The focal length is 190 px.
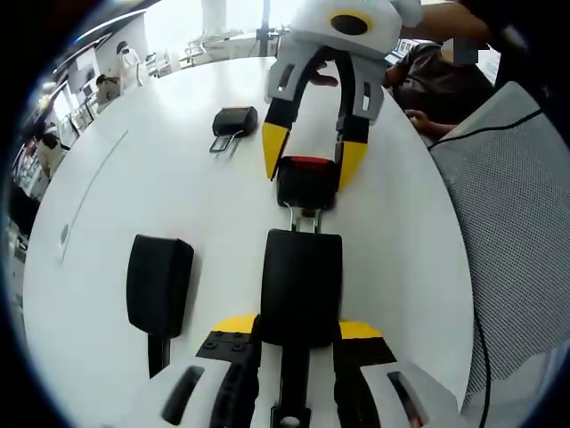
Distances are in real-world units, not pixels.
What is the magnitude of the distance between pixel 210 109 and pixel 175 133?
70 millimetres

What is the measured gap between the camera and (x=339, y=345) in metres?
0.076

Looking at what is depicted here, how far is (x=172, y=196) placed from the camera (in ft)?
0.522

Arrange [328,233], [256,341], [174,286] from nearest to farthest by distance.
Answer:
1. [256,341]
2. [174,286]
3. [328,233]

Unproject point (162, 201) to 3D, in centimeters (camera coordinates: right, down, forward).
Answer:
(-13.5, -2.8, 15.6)

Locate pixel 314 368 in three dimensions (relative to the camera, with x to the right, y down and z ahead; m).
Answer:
(0.014, 0.098, 0.106)

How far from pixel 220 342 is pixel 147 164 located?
23.4 centimetres

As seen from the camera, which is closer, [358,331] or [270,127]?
[358,331]

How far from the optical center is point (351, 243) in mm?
149

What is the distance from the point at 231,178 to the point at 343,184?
0.105 meters

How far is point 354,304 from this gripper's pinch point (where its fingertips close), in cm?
4.3

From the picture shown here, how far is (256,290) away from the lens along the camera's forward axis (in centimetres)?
12.9

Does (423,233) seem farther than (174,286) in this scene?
Yes

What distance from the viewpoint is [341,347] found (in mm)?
74

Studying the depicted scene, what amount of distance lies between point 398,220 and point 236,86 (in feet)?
1.199

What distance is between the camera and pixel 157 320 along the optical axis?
0.091m

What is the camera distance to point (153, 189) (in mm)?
162

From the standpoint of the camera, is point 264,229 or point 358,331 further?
point 264,229

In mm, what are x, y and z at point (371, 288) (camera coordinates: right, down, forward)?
(60, 47, 134)

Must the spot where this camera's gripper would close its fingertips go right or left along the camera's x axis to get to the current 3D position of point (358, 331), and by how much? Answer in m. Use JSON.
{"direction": "right", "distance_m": 0.031}

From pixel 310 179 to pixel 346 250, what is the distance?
6.3 cm

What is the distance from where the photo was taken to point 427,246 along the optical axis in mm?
152

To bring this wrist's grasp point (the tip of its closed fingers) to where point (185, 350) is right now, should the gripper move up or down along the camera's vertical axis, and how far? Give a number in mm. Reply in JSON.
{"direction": "down", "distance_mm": 33}

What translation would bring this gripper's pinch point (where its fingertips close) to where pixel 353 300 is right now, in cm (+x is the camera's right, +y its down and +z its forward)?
(4.0, -0.5, 1.4)

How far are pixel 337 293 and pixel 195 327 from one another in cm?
10.5

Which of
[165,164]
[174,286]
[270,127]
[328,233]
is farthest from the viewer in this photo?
[165,164]

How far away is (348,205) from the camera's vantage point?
0.543 ft
